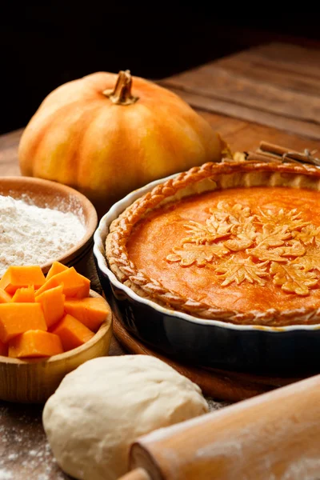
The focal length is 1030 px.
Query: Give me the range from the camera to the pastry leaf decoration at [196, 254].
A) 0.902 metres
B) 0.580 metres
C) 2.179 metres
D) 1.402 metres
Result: A)
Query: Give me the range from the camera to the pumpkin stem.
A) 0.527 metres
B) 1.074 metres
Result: B)
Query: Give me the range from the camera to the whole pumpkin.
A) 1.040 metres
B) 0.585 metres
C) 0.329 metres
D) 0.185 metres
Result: A)
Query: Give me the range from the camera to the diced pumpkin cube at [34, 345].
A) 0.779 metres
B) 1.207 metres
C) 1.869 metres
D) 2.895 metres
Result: A)
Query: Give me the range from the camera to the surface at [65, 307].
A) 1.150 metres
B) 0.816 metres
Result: B)
